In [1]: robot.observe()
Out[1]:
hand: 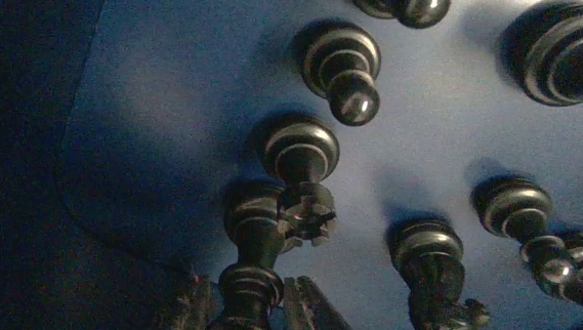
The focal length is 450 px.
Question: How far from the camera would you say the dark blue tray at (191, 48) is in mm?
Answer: ~89 mm

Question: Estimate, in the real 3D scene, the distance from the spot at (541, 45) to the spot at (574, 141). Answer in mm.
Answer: ~31 mm

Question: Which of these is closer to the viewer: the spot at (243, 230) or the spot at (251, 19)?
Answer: the spot at (251, 19)

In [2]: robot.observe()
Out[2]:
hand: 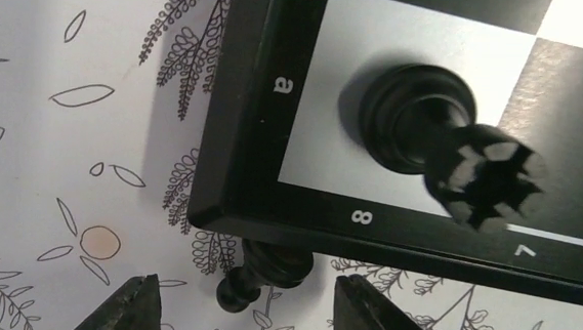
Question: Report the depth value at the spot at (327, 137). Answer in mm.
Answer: ~75 mm

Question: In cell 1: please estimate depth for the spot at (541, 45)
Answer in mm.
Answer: ~87 mm

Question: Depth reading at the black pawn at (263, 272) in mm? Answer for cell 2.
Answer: ~94 mm

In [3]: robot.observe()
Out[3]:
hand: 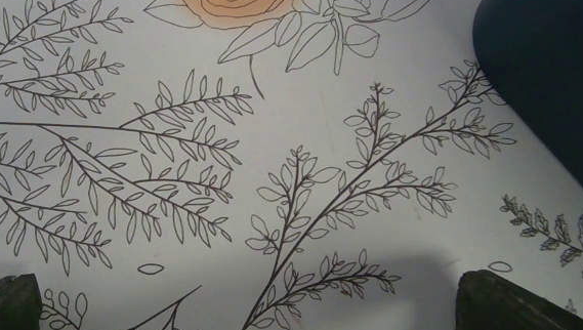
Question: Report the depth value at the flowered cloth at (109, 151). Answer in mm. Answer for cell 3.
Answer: ~103 mm

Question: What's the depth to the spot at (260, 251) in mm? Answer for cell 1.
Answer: ~103 mm

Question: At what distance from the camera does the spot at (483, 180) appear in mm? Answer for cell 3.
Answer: ~112 mm

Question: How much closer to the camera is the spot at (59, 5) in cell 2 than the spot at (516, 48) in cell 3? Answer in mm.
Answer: 28 mm

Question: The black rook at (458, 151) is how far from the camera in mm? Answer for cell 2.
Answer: ~52 mm

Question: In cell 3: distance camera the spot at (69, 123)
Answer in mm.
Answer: ~104 mm

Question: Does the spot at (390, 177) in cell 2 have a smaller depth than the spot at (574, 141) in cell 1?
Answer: yes

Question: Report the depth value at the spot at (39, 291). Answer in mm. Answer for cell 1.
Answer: ~95 mm

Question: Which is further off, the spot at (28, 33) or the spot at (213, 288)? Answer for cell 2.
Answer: the spot at (213, 288)

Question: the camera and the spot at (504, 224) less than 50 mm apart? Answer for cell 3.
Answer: no

